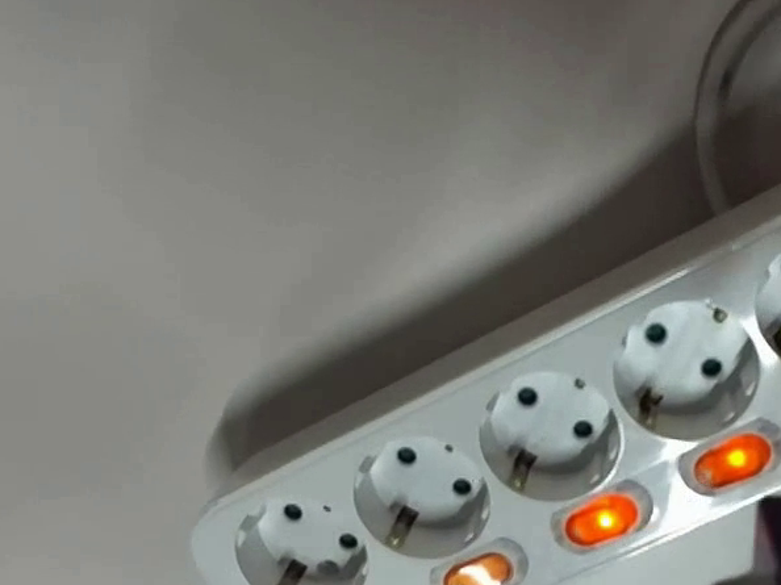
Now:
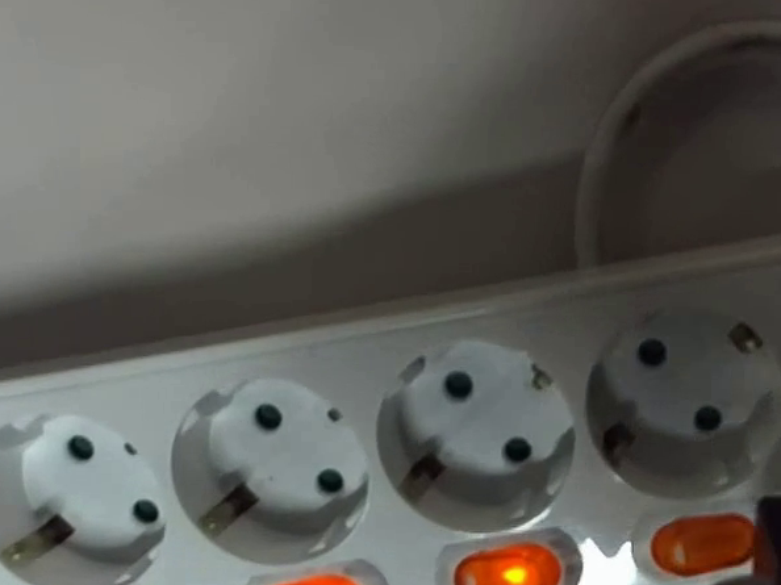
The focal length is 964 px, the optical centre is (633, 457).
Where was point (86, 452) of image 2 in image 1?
[410, 458]
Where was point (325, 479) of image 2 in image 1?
[578, 428]
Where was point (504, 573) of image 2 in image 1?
[729, 461]
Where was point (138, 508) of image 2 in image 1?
[456, 486]
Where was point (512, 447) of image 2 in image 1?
[706, 367]
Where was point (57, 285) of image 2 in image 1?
[341, 344]
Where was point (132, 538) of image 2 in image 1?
[457, 508]
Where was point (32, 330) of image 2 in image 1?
[334, 381]
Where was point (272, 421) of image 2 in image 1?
[530, 398]
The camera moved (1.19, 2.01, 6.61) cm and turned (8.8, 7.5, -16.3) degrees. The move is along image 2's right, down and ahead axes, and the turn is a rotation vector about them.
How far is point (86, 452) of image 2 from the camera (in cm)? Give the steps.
In image 1: (410, 458)
Lens distortion: small
With the camera's turn undone = (410, 458) rotated by (-8.8, -7.5, 16.3) degrees = (259, 524)
Parallax in x = 259 - 86 = 173 px
Pixels from centre = 259 - 633 = -374 px
Depth = (focal length × move right - pixels from centre × move ahead) / parallax = (964 × 1.19 - (-374) × 6.61) / 173 = (1147.16 - (-2472.14)) / 173 = 3619.3 / 173 = 20.9 cm
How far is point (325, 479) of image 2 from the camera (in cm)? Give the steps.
In image 1: (578, 428)
Lens distortion: small
With the camera's turn undone = (578, 428) rotated by (-8.8, -7.5, 16.3) degrees = (440, 543)
Parallax in x = 440 - 325 = 115 px
Pixels from centre = 440 - 633 = -193 px
Depth = (focal length × move right - pixels from centre × move ahead) / parallax = (964 × 1.19 - (-193) × 6.61) / 115 = (1147.16 - (-1275.73)) / 115 = 2422.89 / 115 = 21.1 cm
